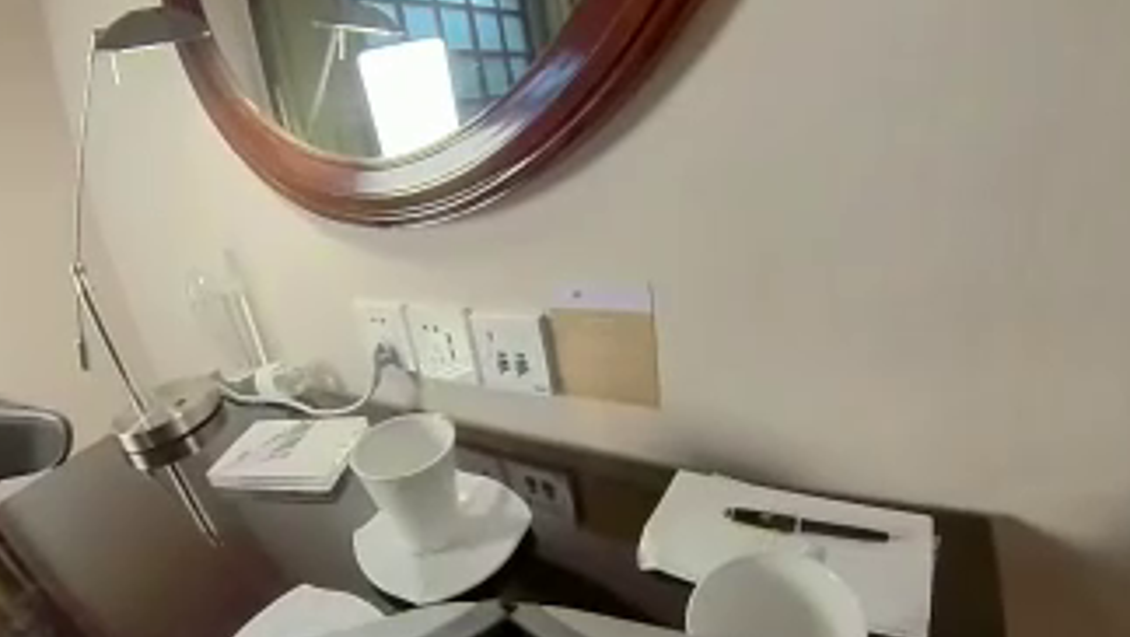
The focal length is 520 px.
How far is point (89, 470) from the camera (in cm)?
64.3
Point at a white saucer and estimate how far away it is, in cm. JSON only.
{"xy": [491, 519], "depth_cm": 42.9}
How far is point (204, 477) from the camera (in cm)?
58.3
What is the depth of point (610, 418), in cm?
49.5
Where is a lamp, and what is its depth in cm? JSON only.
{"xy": [159, 26], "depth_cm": 40.4}
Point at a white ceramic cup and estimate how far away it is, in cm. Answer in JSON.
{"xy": [421, 498], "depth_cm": 36.8}
